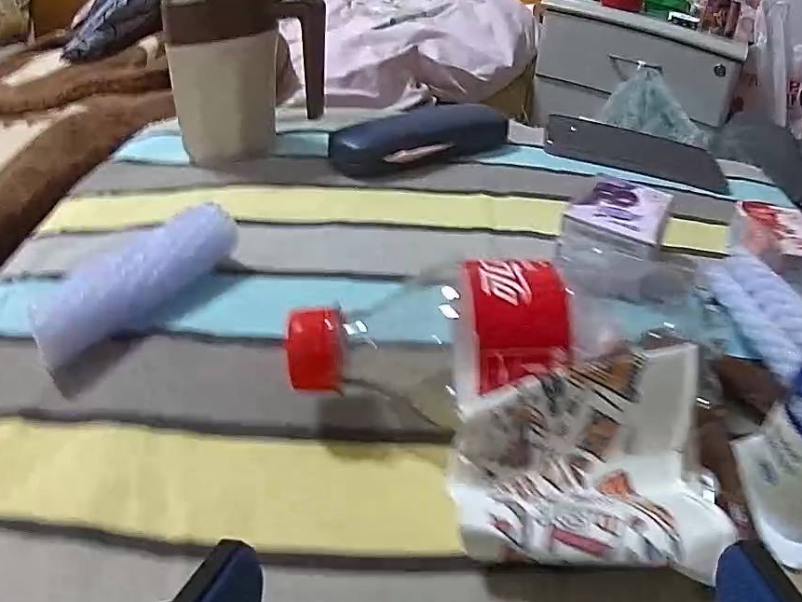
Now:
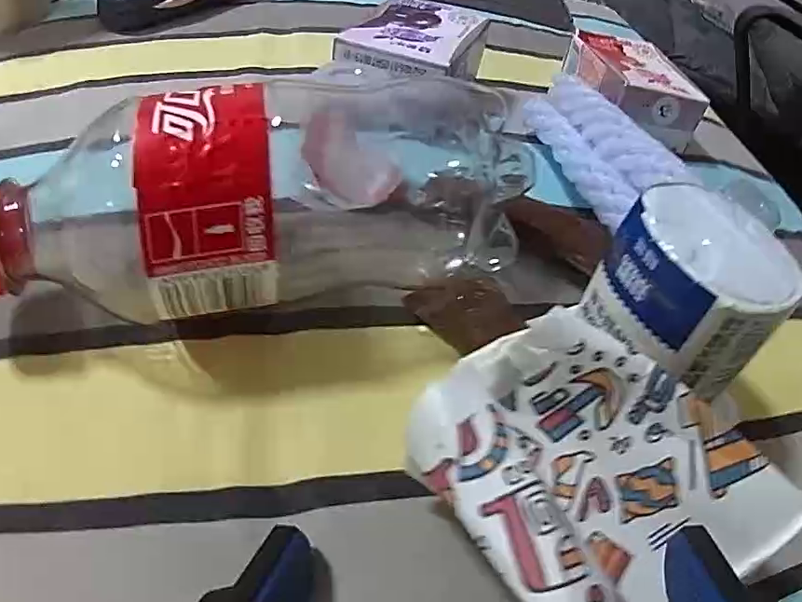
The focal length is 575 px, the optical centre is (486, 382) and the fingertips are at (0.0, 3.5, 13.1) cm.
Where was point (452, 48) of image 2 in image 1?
[653, 227]
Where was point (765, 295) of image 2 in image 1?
out of view
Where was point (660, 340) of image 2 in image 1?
out of view
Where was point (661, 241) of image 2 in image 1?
out of view
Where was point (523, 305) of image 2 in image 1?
[727, 433]
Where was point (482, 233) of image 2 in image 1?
[698, 380]
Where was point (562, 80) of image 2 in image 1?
[734, 251]
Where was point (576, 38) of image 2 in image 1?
[738, 208]
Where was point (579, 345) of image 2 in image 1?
[767, 462]
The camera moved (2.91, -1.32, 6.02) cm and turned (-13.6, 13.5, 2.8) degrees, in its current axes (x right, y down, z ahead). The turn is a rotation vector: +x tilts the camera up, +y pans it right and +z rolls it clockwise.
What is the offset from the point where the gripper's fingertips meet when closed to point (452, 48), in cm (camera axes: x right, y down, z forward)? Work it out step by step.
Match in image 1: (653, 227)
Lens distortion: too large to triangulate
Estimated depth ≈ 20.3 cm
Right of the camera ≈ -1.4 cm
Down from the camera ≈ -13.4 cm
From the fingertips = (right, down, depth) - fingertips = (-1.4, -13.4, 20.3) - (0.0, 3.5, 13.1) = (-1.4, -16.9, 7.2) cm
Between the fingers? no
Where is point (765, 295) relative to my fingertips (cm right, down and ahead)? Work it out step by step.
Match in image 1: out of view, so can't triangulate
Estimated depth ≈ 11.9 cm
Right of the camera ≈ 6.4 cm
Down from the camera ≈ -2.0 cm
From the fingertips = (right, down, depth) - fingertips = (6.4, -2.0, 11.9) - (0.0, 3.5, 13.1) = (6.4, -5.5, -1.2) cm
Between the fingers? no
